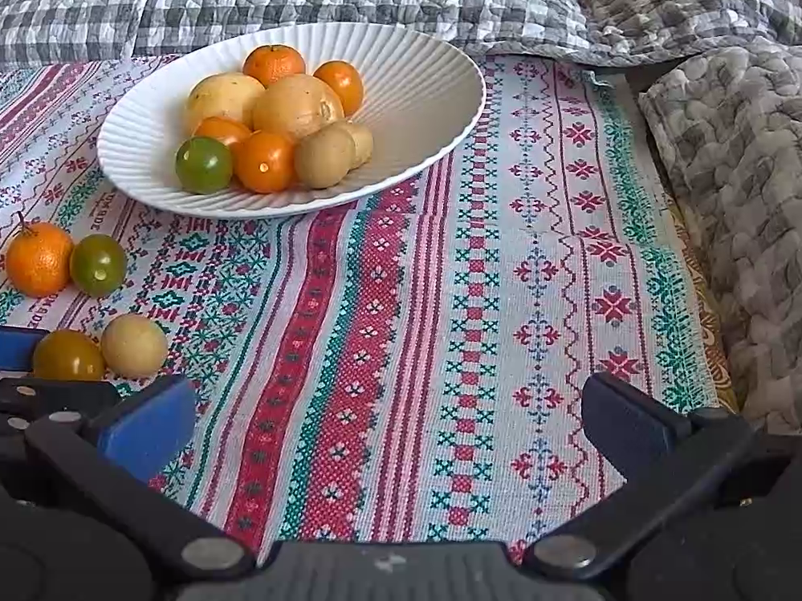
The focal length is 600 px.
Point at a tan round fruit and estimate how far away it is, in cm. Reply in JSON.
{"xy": [296, 106], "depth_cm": 29.1}
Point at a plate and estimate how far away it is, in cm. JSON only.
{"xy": [425, 95], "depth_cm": 33.3}
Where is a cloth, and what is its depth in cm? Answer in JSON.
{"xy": [403, 348], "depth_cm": 22.9}
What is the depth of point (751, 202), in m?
0.245
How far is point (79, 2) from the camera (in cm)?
46.2
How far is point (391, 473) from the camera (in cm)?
18.6
